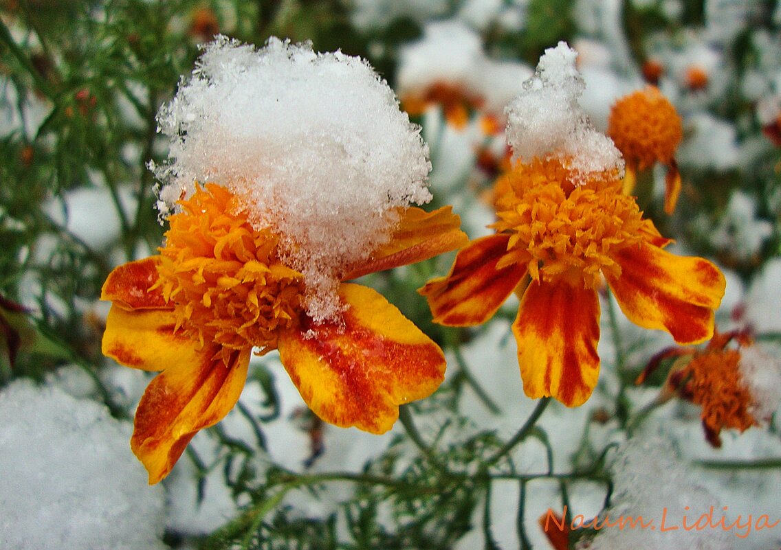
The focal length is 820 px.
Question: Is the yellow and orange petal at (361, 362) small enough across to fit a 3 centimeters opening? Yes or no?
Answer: yes

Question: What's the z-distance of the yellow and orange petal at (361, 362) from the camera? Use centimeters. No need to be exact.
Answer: Close to 10 centimeters.

